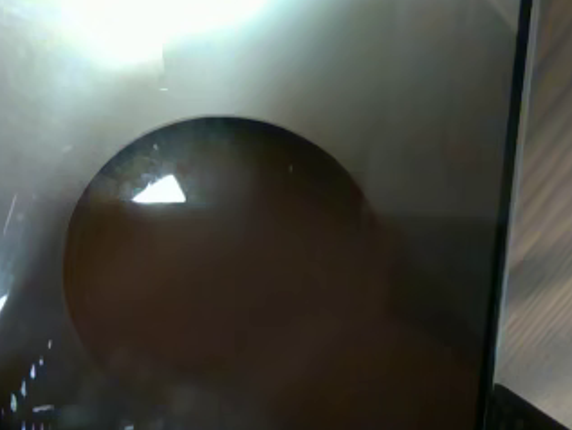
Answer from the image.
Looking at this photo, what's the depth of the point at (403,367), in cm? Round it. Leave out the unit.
9
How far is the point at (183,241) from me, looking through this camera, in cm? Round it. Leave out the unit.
8
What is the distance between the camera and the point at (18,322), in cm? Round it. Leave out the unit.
8
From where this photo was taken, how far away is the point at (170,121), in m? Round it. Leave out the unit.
0.08
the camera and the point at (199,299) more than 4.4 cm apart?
Yep
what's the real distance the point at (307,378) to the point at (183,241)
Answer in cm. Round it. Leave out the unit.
3
